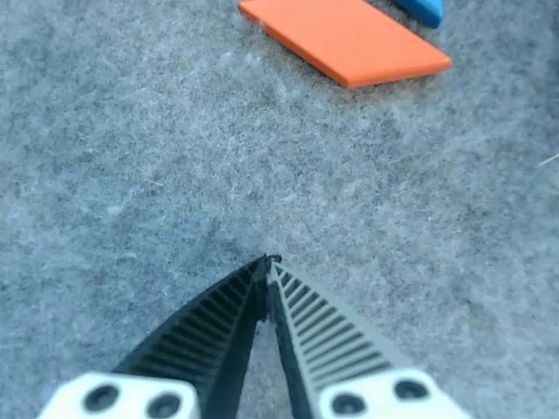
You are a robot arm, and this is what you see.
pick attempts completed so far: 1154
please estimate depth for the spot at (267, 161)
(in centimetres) 14.1 cm
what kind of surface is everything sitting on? a grey, felt-like fabric surface
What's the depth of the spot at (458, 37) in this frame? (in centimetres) 13.8 cm
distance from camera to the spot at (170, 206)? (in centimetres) 14.3 cm
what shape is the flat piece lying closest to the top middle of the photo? it looks like a parallelogram.
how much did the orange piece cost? i can't tell its price from a photo.
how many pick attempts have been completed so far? 1154 pick attempts have been completed so far.
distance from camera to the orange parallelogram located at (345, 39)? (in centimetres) 13.3 cm
